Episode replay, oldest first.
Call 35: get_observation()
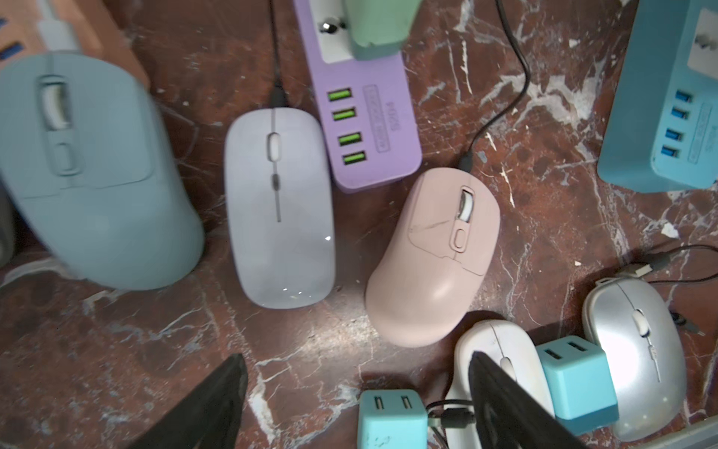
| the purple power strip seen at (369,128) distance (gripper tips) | 10.5 centimeters |
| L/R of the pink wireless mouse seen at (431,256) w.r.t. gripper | right |
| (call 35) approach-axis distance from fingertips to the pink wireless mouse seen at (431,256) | 5.3 centimeters |
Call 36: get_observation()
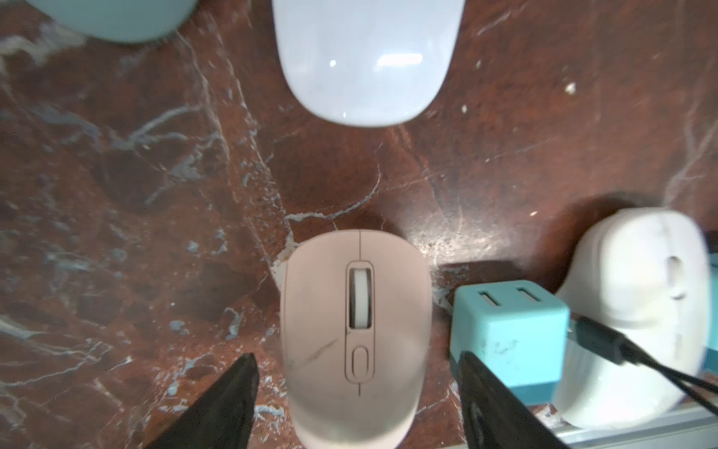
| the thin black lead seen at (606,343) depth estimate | 9.6 centimeters |
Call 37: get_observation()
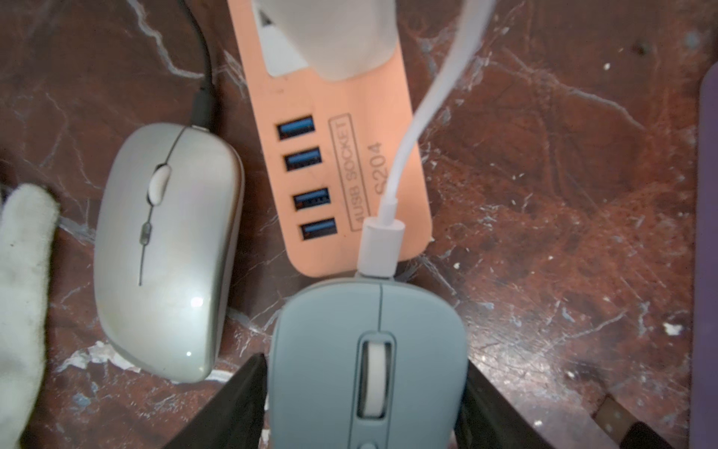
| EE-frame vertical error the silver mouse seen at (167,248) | up by 3.6 centimeters |
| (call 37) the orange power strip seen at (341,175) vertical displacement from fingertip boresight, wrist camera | up by 6.5 centimeters |
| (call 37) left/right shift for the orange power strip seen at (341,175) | left by 0.5 centimeters |
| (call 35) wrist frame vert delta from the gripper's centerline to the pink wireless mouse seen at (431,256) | up by 1.1 centimeters |
